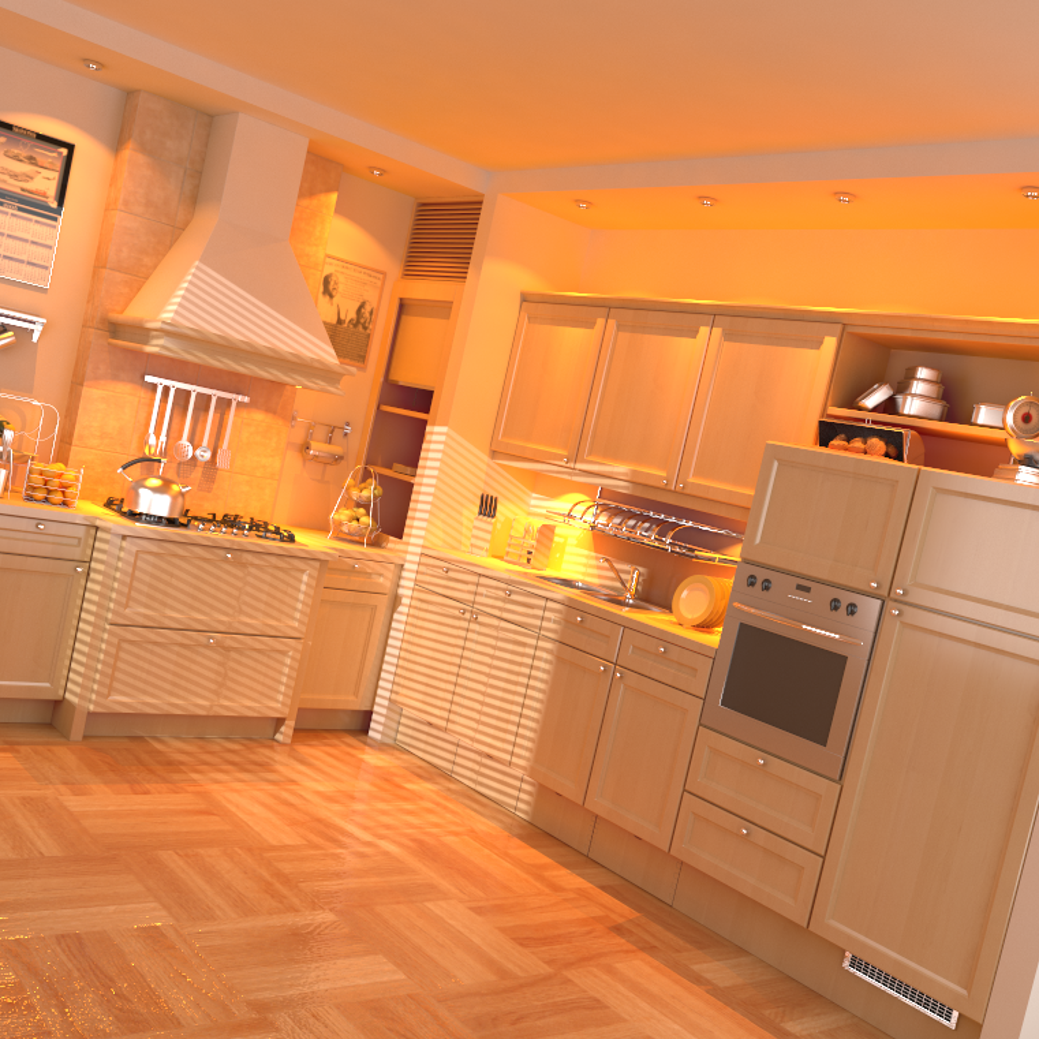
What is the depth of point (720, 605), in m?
4.68
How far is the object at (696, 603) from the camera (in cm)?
464.3
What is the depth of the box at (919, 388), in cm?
426.8
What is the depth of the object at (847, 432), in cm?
411.8
